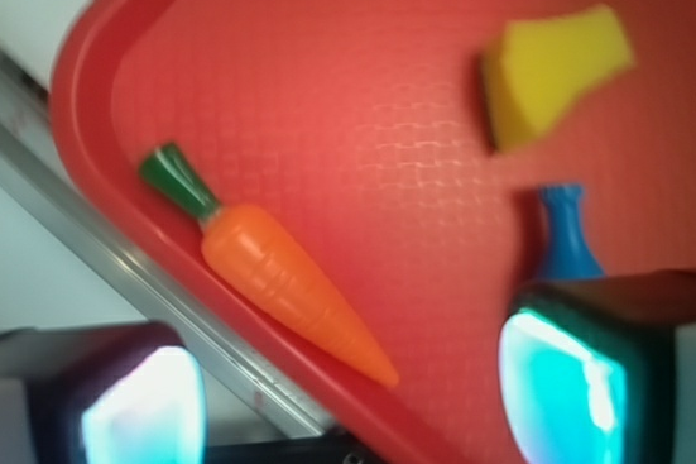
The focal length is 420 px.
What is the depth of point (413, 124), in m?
0.172
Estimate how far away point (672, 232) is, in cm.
18.4
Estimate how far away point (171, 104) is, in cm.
16.2
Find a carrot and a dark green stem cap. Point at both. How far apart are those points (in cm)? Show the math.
Carrot: pixel (248, 249), depth ≈ 14.0 cm
Dark green stem cap: pixel (167, 171), depth ≈ 13.9 cm
Difference in the image plane ≈ 3.8 cm
Depth difference = 14.0 - 13.9 = 0.1 cm
Straight-line distance = sqrt(difference in the image plane^2 + depth difference^2) = sqrt(3.8^2 + 0.1^2) = 3.8 cm
